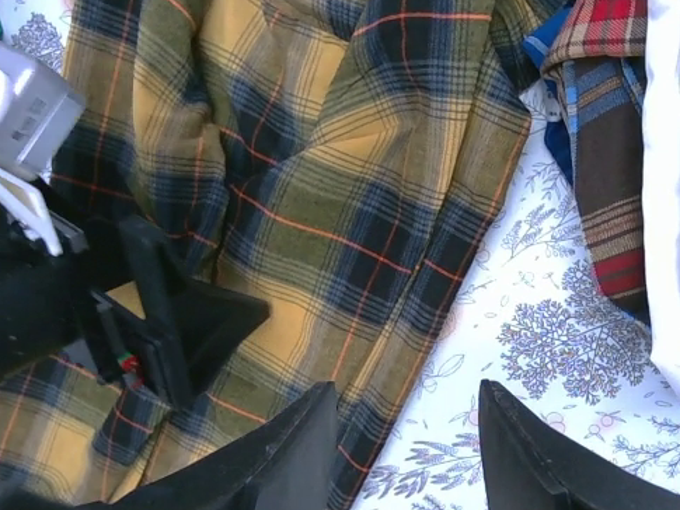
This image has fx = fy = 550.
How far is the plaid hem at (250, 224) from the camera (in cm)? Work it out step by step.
Physical span: about 27.5 cm
Edge pixels: (53, 177), (463, 276)
Span in the image = sqrt((463 - 53)^2 + (276 - 177)^2) = 422 px
Distance = focal length * physical span / span in the image = 550 * 27.5 / 422 = 35.8 cm
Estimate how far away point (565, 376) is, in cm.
32.9
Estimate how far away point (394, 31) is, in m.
0.295
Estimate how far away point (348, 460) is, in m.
0.356
